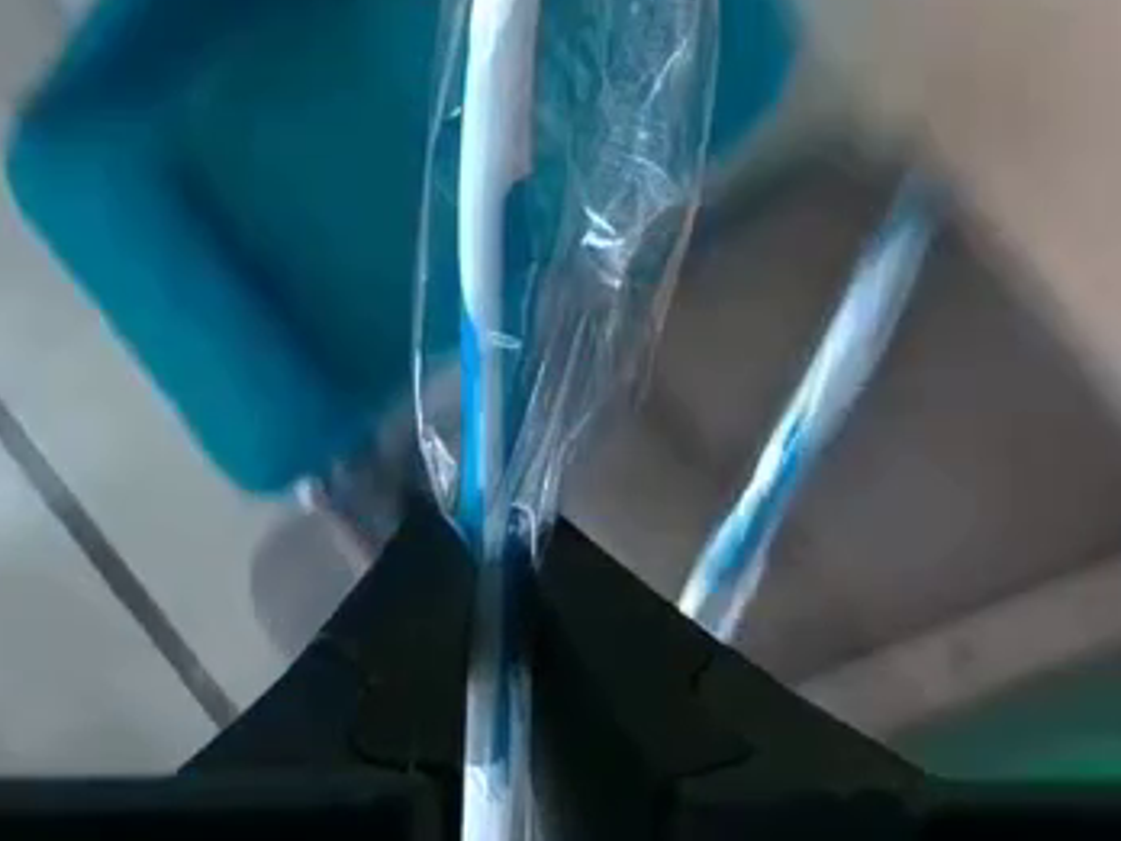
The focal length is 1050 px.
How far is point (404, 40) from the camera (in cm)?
29.0
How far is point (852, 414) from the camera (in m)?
0.268
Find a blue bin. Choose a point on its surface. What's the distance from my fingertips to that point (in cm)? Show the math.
Where the fingertips would meet: pixel (514, 568), depth ≈ 11.0 cm
Blue bin: pixel (227, 120), depth ≈ 32.4 cm
Forward = object depth − fingertip depth = 32.4 − 11.0 = 21.4 cm
Right of the fingertips ≈ -6.9 cm
Down from the fingertips ≈ -10.1 cm
Total distance = √(forward² + right² + down²) = √(21.4² + (-6.9)² + (-10.1)²) = 24.6 cm
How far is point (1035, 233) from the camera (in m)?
0.234
